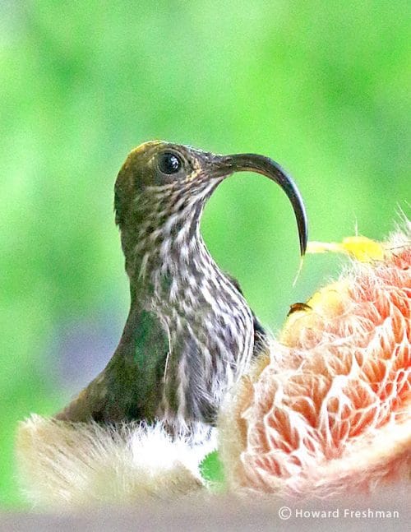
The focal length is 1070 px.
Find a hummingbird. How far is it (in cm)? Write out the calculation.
Pixel: (177, 293)
Opposite edges: (159, 419), (196, 150)
Span in pixels = sqrt((196 - 159)**2 + (419 - 150)**2) = 272 px
Real span ~ 5.7 cm
Depth = focal length * real span / span in pixels = 1070 * 5.7 / 272 = 22.4 cm
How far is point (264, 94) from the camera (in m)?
0.228
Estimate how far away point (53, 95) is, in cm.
22.8
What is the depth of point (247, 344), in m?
0.224
